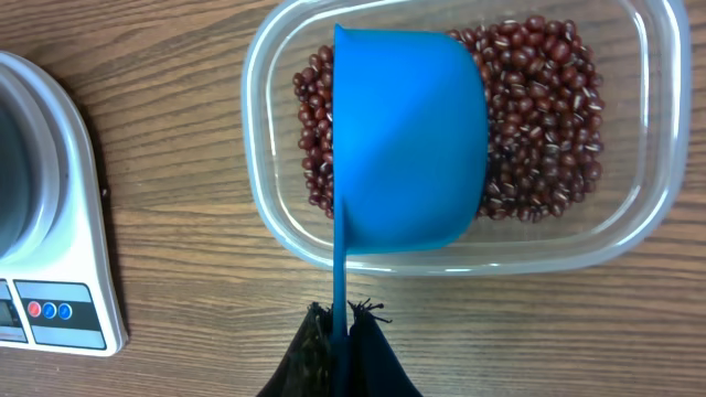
Report fingertip-to-bowl located at x=633, y=31 range. (Unit: centimeters) Number only. 20.2
